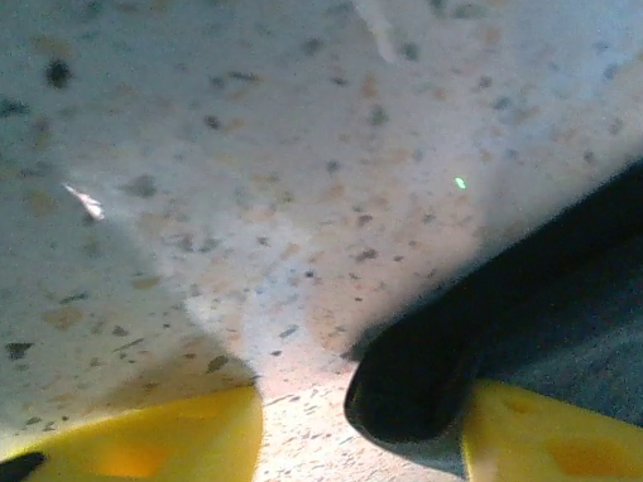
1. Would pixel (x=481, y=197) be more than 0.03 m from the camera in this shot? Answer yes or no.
Yes
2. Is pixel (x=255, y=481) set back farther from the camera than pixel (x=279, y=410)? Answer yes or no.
Yes
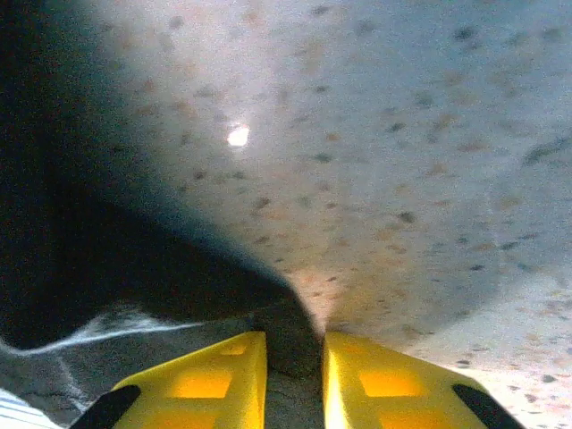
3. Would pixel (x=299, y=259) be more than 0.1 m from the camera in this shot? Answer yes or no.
No
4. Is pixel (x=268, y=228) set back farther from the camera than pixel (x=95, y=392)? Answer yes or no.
No
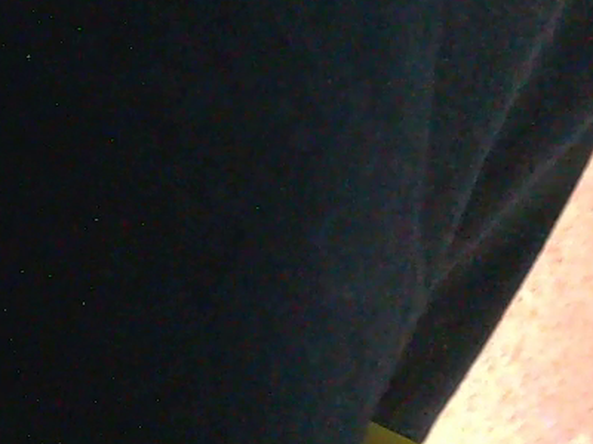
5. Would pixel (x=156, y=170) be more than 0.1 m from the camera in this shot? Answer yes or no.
No
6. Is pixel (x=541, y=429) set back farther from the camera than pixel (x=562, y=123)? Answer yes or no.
Yes
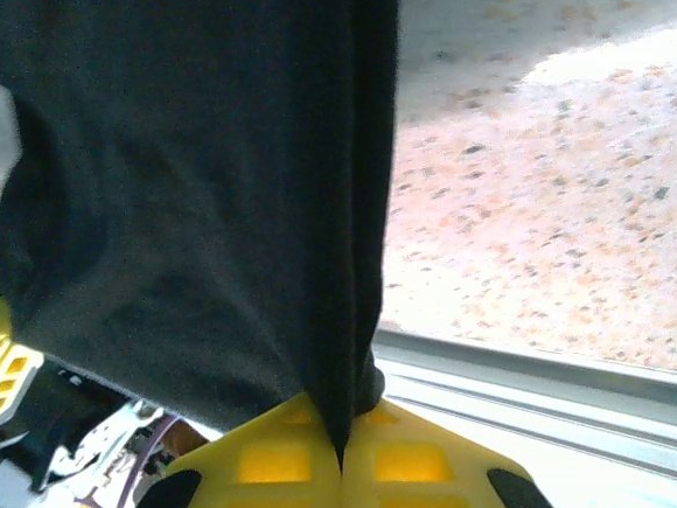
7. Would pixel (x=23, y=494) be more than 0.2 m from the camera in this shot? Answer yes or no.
Yes
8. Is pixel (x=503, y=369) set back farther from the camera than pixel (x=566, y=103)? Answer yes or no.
Yes
